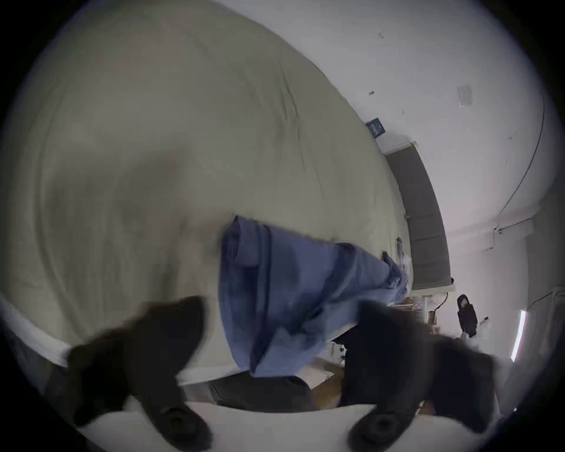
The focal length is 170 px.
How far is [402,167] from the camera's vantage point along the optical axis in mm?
1064

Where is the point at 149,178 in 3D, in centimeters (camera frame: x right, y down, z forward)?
(-10.2, -3.7, 9.7)

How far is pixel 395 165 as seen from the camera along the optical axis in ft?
3.645

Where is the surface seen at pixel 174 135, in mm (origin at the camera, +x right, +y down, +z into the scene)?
(-96, -81, 113)

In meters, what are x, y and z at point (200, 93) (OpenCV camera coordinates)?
(-0.092, -0.150, 0.133)

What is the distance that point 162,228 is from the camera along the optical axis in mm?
101

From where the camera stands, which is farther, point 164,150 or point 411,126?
point 411,126

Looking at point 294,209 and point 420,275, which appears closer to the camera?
point 294,209

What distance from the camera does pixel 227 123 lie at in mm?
154

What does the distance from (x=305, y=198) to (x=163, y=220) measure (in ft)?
0.562

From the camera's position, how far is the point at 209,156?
13.6cm

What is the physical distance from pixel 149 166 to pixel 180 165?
0.027m

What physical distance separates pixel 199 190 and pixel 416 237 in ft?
4.014

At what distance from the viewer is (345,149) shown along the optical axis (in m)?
0.401

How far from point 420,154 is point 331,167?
5.395 ft

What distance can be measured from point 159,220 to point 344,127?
571mm

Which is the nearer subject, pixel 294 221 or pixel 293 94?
pixel 294 221

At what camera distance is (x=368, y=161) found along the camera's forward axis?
58.3 centimetres

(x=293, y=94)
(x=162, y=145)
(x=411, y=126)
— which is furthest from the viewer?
(x=411, y=126)

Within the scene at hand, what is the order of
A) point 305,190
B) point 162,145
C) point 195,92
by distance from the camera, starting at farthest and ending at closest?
1. point 305,190
2. point 195,92
3. point 162,145

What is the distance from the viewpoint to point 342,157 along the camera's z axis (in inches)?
14.21

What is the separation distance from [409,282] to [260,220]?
105.2 cm

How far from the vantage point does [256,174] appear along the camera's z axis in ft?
0.561
